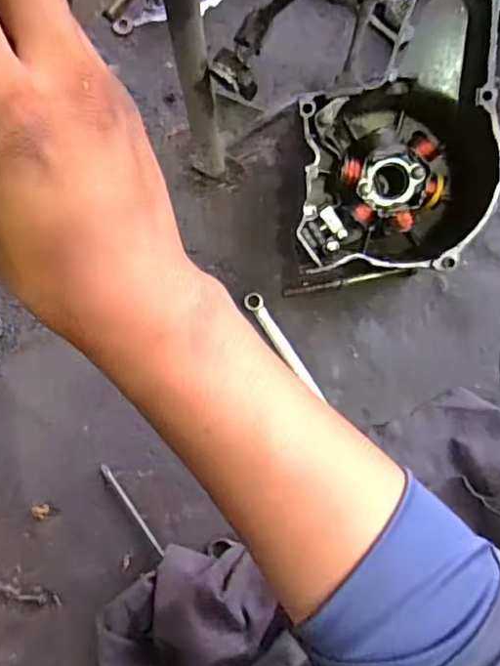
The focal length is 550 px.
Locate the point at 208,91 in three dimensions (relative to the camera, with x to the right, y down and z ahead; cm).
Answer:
(-3.0, -17.4, 39.3)

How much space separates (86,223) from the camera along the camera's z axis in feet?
0.571

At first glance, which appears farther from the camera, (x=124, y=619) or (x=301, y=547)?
(x=124, y=619)

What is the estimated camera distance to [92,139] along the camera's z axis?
0.167 meters

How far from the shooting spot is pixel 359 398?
467 millimetres

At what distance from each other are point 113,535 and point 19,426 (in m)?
0.122

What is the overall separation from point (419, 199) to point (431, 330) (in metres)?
0.110

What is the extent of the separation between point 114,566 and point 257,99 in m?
0.419

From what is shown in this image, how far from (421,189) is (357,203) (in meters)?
0.049

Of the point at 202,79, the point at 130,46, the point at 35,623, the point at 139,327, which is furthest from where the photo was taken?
the point at 130,46

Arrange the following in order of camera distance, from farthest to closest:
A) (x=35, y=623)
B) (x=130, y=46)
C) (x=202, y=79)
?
(x=130, y=46) > (x=35, y=623) > (x=202, y=79)

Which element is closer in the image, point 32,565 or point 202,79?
point 202,79

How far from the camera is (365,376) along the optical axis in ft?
1.537

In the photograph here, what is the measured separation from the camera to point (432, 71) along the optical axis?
406mm

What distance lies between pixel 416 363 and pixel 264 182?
0.667ft

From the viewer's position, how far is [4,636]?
1.442 ft

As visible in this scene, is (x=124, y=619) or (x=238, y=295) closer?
(x=124, y=619)

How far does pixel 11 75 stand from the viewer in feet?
0.487

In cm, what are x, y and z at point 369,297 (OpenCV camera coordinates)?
(10.0, -3.1, 47.6)

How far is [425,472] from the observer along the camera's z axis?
0.456 meters

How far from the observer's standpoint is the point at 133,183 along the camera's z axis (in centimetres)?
18.4

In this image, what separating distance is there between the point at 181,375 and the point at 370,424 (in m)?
0.302

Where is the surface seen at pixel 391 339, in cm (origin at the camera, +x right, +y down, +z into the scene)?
(11.7, 0.5, 47.3)
